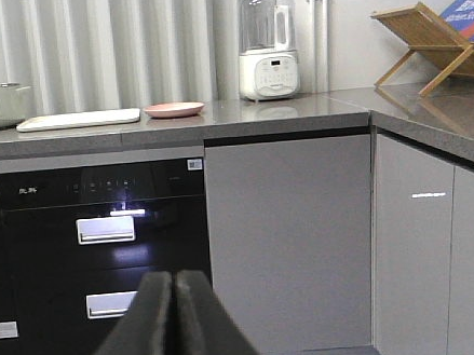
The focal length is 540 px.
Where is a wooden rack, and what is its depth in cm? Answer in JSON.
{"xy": [434, 43], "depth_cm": 173.1}
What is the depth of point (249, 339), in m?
1.64
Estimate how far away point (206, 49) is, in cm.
202.4
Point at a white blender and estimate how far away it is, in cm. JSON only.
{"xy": [269, 46], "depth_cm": 189.8}
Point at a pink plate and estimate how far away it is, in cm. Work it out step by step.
Location: (175, 109)
Opposite edges: (144, 110), (202, 110)
Apparent size = 202 - 144 = 58 px
Physical size ≈ 18.9 cm
Depth = focal length * physical size / apparent size = 540 * 18.9 / 58 = 176.0 cm
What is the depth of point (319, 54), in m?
2.02
